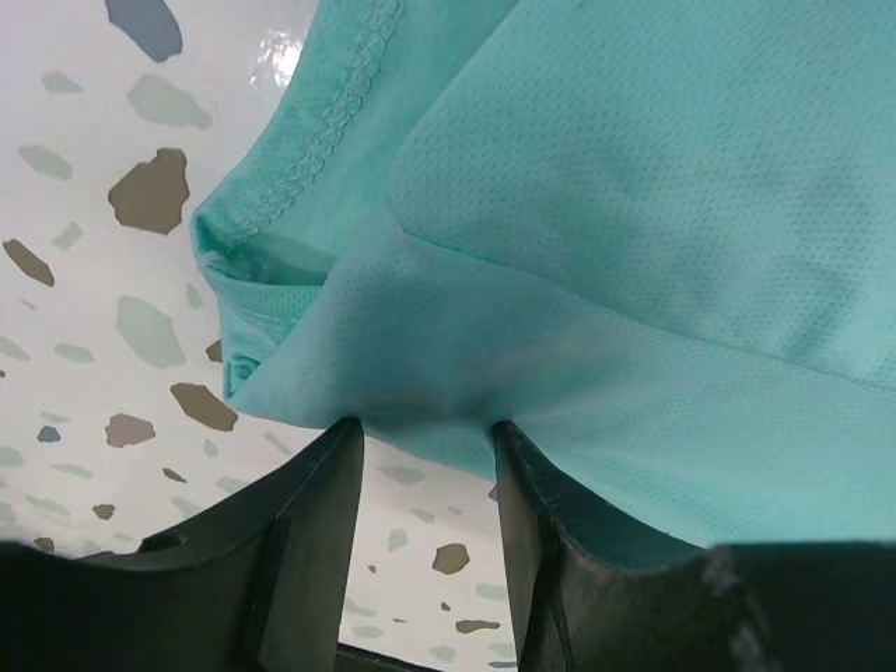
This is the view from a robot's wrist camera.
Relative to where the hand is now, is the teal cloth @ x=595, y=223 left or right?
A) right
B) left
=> A
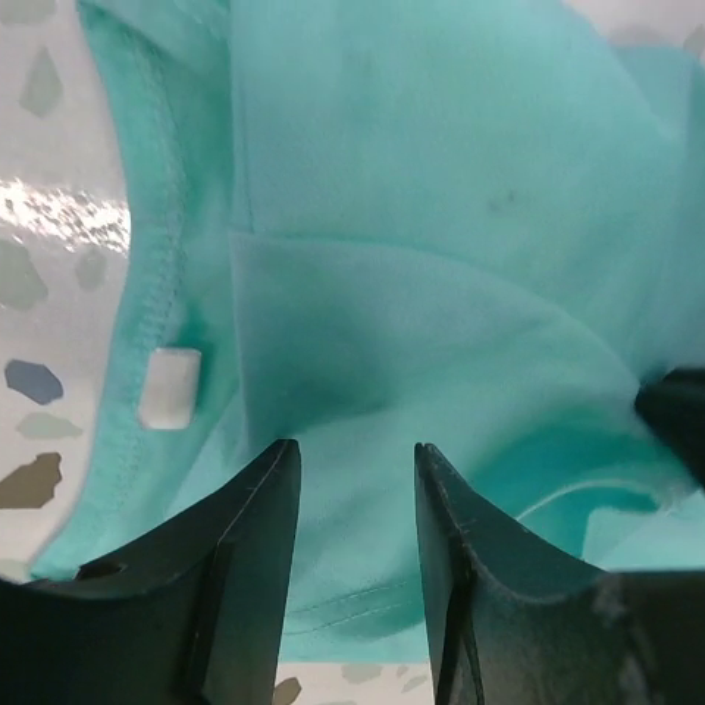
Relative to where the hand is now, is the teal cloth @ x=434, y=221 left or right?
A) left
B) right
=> B
